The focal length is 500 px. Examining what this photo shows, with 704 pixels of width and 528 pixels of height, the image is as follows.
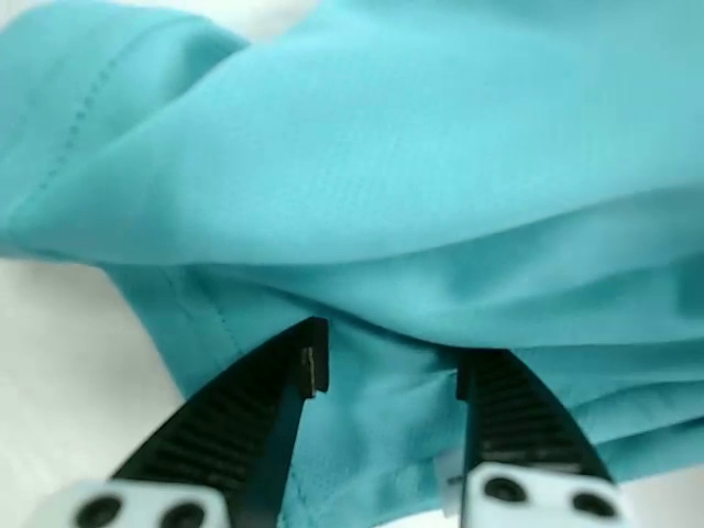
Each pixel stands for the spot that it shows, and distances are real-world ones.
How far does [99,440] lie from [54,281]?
4.8 centimetres

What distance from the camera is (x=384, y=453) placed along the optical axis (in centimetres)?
13.8

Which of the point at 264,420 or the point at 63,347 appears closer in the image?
the point at 264,420

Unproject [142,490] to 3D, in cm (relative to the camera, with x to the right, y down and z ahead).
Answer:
(-3.0, 3.3, 7.2)

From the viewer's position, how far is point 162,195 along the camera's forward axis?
8.8cm

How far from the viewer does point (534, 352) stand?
0.427ft

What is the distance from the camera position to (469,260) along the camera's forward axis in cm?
11.8

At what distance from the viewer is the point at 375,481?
140 mm

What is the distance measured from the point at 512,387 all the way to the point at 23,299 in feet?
0.390

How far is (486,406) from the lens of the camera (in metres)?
0.097

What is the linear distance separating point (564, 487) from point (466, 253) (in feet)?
0.186

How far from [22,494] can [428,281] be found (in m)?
0.137

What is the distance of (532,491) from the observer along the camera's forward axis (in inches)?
2.85

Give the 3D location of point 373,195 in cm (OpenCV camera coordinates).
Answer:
(0.4, -1.2, 8.7)

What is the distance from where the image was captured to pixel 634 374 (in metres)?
0.131

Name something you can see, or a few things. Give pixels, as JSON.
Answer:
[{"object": "teal shirt", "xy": [440, 165]}]

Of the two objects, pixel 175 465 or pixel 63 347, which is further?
pixel 63 347
